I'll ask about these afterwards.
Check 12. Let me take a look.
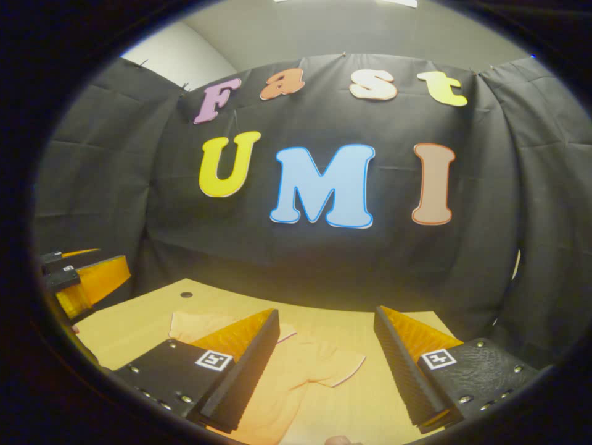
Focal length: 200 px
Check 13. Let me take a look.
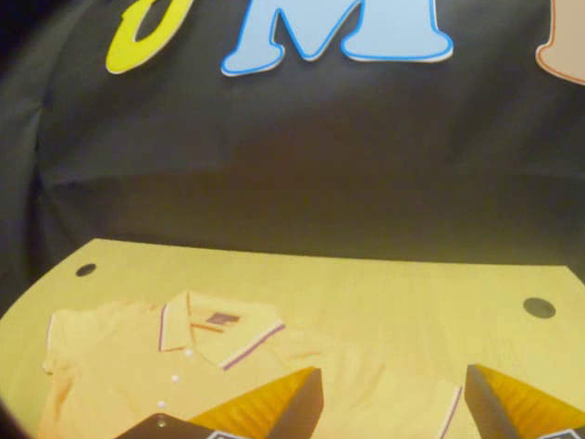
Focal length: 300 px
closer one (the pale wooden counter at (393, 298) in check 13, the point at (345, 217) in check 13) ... The pale wooden counter at (393, 298) in check 13.
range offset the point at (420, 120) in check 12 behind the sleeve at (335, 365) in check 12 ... 6.8 inches.
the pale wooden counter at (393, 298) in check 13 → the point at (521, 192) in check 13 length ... 10.8 inches.
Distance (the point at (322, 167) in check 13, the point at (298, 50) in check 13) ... 8.2 inches.
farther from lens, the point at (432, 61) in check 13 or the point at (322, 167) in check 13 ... The point at (322, 167) in check 13.
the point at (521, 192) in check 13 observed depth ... 13.8 inches.
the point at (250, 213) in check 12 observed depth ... 28.1 inches.
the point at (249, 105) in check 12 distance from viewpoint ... 31.5 inches.
